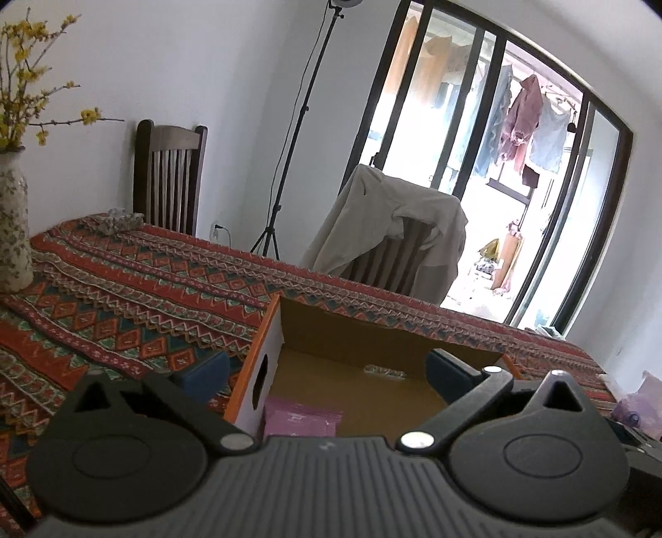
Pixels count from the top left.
Q1. I need to know: is the spot at pixel x=314, y=399 nearer the camera than the spot at pixel x=572, y=203 is? Answer yes or no.
A1. Yes.

Q2. Does the spot at pixel x=253, y=87 or the spot at pixel x=423, y=188 sit farther from the camera?
A2. The spot at pixel x=253, y=87.

Q3. the depth at the spot at pixel x=472, y=137 in metres?
A3. ~1.77 metres.

Q4. Depth-wise, the spot at pixel x=236, y=42 or the spot at pixel x=504, y=276: which comes first?
A4. The spot at pixel x=236, y=42.

Q5. Can you estimate how far the spot at pixel x=314, y=399 is from the spot at pixel x=423, y=188 in metres?
A5. ~1.01 metres.

